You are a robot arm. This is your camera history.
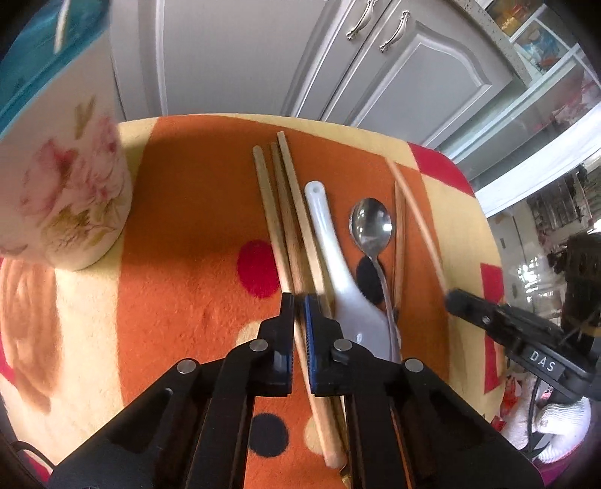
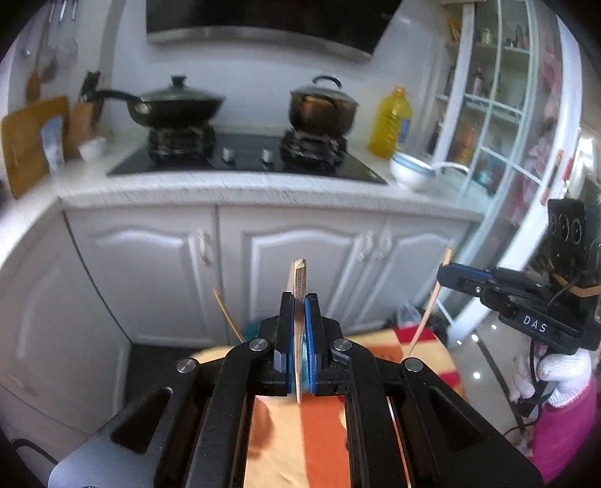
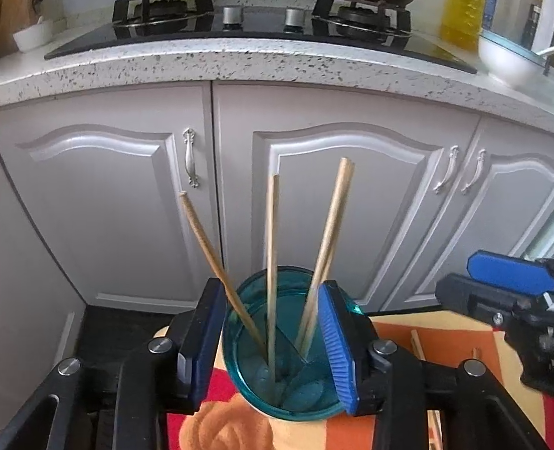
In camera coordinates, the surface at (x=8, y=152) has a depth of 41.0 cm.
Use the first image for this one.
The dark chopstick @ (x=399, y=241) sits 17.8 cm from the camera.
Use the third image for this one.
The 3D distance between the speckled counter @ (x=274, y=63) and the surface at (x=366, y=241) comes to 41.7 cm.
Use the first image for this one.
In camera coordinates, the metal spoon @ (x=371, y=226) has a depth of 15.8 cm.
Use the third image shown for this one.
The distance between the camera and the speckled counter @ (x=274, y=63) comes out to 34.5 cm.
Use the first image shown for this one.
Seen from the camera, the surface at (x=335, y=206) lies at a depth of 16.9 cm.
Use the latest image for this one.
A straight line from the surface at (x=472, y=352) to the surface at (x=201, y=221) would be 50.1 cm long.
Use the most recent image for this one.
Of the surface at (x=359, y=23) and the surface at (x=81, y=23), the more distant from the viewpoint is the surface at (x=81, y=23).
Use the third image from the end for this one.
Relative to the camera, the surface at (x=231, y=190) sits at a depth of 14.8 cm.
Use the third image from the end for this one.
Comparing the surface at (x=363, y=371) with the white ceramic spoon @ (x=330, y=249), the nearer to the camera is the surface at (x=363, y=371).
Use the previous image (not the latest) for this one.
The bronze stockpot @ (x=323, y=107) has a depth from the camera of 57.3 cm.
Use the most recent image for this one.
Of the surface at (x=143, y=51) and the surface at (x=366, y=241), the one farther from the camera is the surface at (x=366, y=241).
